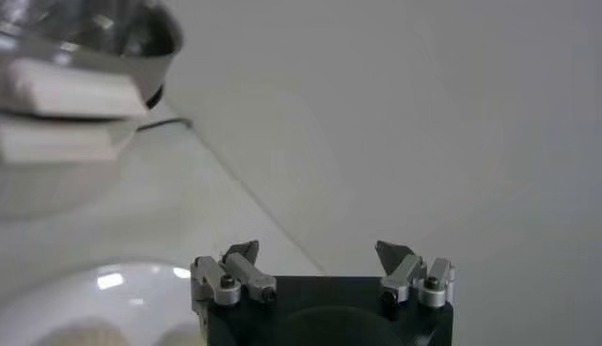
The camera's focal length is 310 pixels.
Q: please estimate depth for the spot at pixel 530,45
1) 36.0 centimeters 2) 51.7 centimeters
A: 1
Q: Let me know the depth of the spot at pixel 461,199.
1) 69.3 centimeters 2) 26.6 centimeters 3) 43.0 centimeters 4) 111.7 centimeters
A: 3
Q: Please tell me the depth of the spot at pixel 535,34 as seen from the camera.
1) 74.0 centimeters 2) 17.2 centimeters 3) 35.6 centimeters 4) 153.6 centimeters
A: 3
